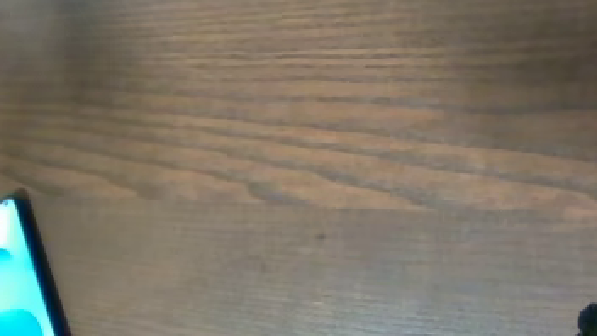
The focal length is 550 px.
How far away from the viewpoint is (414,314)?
0.277 m

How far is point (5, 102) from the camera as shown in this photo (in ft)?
1.368

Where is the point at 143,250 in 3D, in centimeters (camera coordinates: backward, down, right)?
(-34.4, 5.2, -9.8)

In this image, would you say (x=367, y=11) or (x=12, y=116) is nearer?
(x=367, y=11)

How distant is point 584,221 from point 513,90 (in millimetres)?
72

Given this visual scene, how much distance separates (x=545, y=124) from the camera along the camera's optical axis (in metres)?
0.273

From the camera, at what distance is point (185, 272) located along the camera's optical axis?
0.330 meters

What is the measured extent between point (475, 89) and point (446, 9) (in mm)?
49

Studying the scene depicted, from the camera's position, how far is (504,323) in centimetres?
26.2

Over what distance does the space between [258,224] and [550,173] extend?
6.11 inches

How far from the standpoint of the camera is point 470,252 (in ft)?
0.899

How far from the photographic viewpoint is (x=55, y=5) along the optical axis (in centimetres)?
41.7

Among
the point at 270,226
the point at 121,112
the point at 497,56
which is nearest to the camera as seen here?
the point at 497,56

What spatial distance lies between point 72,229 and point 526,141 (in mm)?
287

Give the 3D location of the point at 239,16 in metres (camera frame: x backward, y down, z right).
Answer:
(-0.352, -0.097, -0.038)

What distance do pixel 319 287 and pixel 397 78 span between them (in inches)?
4.79

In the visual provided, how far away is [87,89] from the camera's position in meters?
0.388

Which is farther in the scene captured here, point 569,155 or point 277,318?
point 277,318

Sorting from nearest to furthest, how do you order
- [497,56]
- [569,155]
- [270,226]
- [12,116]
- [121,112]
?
[569,155] → [497,56] → [270,226] → [121,112] → [12,116]

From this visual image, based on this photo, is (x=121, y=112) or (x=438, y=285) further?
(x=121, y=112)

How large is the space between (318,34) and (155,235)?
15.9 centimetres

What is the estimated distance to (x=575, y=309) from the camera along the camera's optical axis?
0.829 feet

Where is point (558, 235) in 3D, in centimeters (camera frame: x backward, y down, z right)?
(-26.1, 3.1, 12.2)
